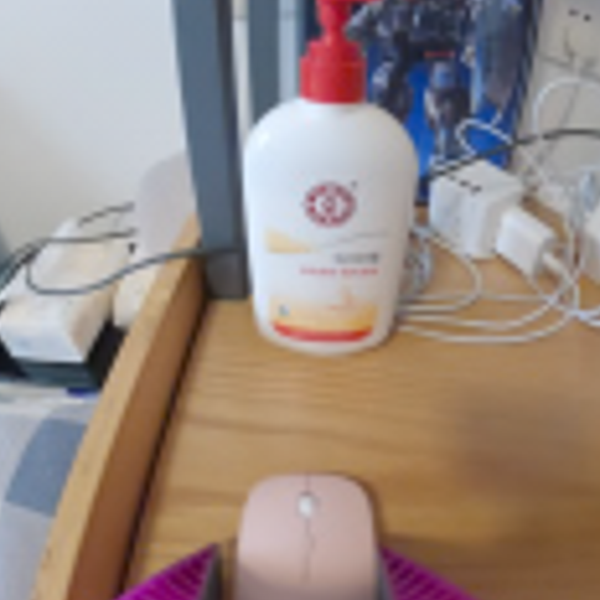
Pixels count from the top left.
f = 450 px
Query: Estimate the true distance between the point at <152, 343> and the point at <142, 421>. Report lengths in mm. Reply in plain English.
Result: About 43 millimeters.
Query: Estimate the true distance between the point at <49, 271> and the point at <209, 530>. Report lengths in mm. Reply in plain English.
Result: About 328 millimeters.
Query: Estimate the true distance between the point at <209, 287> and the point at <545, 162>. Report lengths in mm. Reply in plain English.
Result: About 390 millimeters.
Query: Depth of the point at <49, 271> from the viewer? Report lengths in mm. Reply in plain English.
Result: That's 407 millimeters.
Query: the point at <142, 421> vs the point at <545, 162>, which is further away
Reply in plain English.
Result: That would be the point at <545, 162>.
Query: Check: the point at <152, 343> nearer than 100 millimeters to camera?
Result: no
Query: Can you tell how far the point at <209, 530> is from the camera? Report lengths in mm. Reply in plain English.
Result: The point at <209, 530> sits about 201 millimeters away.
